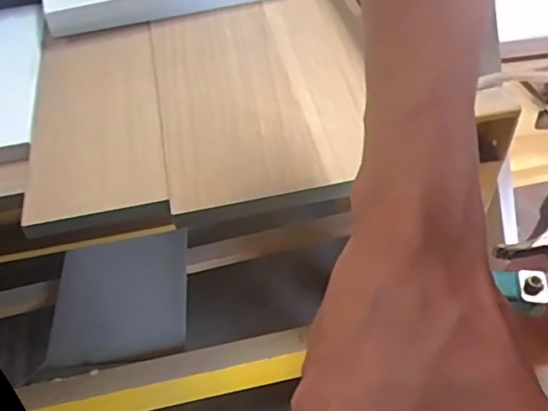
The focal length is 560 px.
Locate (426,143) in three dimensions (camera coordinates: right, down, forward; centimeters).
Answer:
(5.9, -2.4, 21.8)

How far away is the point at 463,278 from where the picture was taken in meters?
0.211

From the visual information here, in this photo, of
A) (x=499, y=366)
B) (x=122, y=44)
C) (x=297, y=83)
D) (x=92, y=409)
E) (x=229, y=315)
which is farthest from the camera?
(x=229, y=315)

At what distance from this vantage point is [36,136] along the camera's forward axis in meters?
0.458

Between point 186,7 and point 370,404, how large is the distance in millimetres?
456

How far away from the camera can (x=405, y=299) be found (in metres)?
0.212

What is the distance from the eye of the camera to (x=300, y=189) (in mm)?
408

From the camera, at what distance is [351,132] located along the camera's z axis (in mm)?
441

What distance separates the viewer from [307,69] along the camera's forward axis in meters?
0.503

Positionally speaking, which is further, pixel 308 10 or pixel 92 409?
pixel 92 409

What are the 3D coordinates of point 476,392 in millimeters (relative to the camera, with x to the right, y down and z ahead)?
(72, 66, 199)

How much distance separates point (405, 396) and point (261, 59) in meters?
0.379

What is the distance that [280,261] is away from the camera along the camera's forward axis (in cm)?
97.5

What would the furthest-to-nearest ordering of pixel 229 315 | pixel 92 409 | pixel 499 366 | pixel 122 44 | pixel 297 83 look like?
pixel 229 315, pixel 92 409, pixel 122 44, pixel 297 83, pixel 499 366

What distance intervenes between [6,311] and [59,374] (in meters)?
0.148

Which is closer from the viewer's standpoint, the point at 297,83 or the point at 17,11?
the point at 297,83

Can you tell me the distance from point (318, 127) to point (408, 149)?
0.764ft

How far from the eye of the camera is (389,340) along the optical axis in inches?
8.36

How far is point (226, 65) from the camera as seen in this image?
521mm

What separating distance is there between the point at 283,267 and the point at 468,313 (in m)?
0.785

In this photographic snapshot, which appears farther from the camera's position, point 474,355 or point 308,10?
point 308,10

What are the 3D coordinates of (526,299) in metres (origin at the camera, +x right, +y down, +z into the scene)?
(0.123, 0.046, 0.274)

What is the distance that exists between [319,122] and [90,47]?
24.5 centimetres
